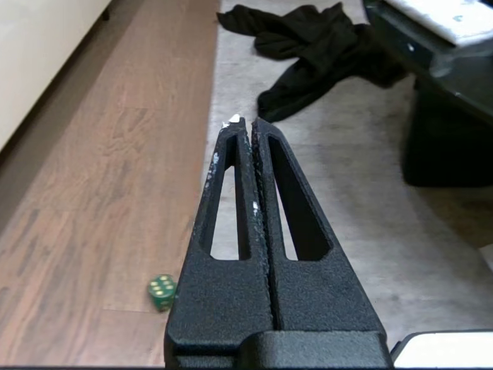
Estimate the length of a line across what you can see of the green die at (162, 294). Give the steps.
Actual size ≈ 6.5 cm
Edges: (162, 274), (162, 311)
Size in pixels = 311 − 274 = 37 px
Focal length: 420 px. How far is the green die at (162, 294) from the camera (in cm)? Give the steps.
Depth = focal length × actual size / size in pixels = 420 × 6.5 / 37 = 73.8 cm
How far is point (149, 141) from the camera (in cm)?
111.0
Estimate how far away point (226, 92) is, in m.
1.256
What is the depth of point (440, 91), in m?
0.554
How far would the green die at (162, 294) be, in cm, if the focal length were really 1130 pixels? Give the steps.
Depth = focal length × actual size / size in pixels = 1130 × 6.5 / 37 = 198.5 cm
